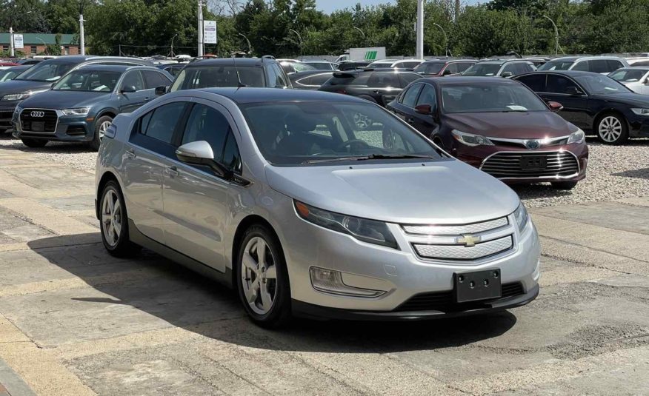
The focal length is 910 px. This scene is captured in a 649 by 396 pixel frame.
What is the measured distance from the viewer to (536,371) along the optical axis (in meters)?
5.16

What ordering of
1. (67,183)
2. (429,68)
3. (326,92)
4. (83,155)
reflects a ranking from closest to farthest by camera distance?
(326,92)
(67,183)
(83,155)
(429,68)

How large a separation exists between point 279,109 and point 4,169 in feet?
31.9

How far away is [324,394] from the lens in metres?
4.77

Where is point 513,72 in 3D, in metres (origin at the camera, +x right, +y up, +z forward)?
(6.10, 4.07, 29.59)

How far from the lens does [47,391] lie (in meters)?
4.80

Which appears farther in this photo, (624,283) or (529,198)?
(529,198)

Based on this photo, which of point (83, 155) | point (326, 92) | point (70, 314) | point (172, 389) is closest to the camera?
point (172, 389)

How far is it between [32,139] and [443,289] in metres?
15.0

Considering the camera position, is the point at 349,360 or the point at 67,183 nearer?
the point at 349,360

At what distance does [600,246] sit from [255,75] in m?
6.89

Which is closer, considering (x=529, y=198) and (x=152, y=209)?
(x=152, y=209)

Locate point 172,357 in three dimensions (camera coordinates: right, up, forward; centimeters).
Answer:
(-90, -94, 540)

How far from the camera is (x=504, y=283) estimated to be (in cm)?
566

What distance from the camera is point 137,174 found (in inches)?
302

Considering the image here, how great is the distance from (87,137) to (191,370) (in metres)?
13.4

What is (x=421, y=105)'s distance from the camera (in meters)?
13.4

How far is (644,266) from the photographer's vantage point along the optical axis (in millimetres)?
8000

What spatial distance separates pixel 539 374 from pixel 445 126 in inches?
306

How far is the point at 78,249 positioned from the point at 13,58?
2222 inches

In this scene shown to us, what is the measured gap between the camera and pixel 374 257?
537 cm

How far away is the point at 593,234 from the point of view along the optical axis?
31.2 ft

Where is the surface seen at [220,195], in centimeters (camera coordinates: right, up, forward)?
(-73, 2, 641)
